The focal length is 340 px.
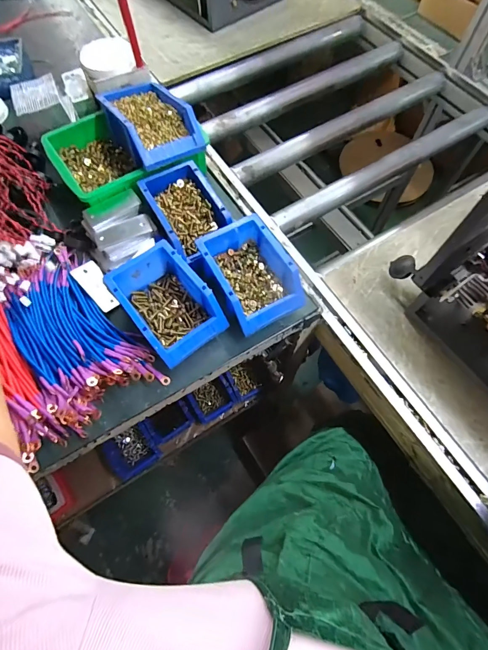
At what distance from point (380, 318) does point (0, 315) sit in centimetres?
58.9

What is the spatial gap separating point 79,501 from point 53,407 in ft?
1.516

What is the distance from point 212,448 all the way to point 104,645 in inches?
39.73

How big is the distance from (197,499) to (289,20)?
1.424 metres

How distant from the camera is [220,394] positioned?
2.819 ft

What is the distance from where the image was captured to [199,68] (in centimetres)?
79.5

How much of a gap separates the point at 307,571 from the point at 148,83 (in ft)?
2.676

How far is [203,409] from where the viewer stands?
2.759 feet

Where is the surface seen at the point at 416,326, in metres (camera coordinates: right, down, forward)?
(0.276, 0.002, 0.536)

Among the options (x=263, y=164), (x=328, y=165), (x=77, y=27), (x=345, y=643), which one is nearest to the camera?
(x=345, y=643)

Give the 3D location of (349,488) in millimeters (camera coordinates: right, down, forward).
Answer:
(165, 255, 523)

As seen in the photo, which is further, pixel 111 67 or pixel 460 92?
pixel 460 92

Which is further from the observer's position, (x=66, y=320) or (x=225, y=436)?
(x=225, y=436)

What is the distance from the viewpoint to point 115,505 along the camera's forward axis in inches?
42.25

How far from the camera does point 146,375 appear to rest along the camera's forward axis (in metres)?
0.469

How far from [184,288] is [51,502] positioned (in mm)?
590

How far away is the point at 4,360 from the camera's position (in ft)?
1.543

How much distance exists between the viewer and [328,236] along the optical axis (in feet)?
2.948

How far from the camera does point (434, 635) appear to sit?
440 mm

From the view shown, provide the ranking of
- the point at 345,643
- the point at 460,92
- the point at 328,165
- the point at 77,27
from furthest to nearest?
the point at 328,165 → the point at 77,27 → the point at 460,92 → the point at 345,643

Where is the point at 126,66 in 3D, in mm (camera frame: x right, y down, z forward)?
(-211, -467, 606)

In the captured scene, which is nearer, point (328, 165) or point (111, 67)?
point (111, 67)

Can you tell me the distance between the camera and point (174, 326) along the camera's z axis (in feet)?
1.660
